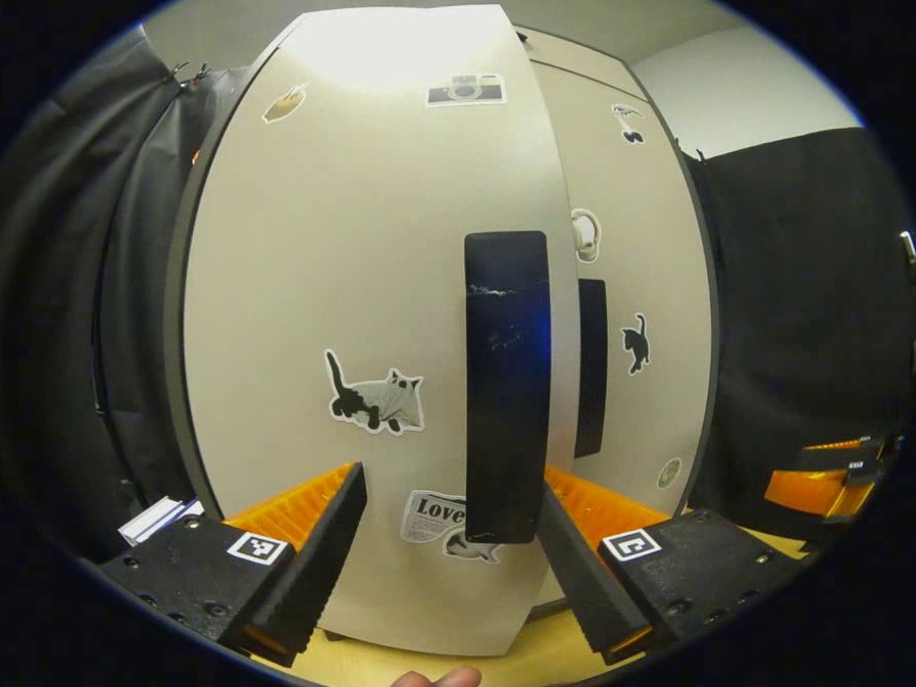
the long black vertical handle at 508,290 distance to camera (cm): 12.0
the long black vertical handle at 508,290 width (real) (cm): 3.1
